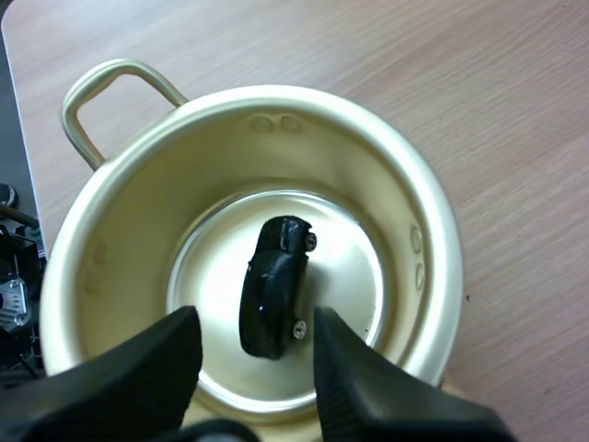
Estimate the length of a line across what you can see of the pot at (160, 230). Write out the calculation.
Physical span ≈ 16.3 cm
Edges: (62, 228), (461, 291)
Apparent span = sqrt((461 - 62)^2 + (291 - 228)^2) = 404 px
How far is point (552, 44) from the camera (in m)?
0.228
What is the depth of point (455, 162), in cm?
21.0
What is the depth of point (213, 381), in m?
0.171
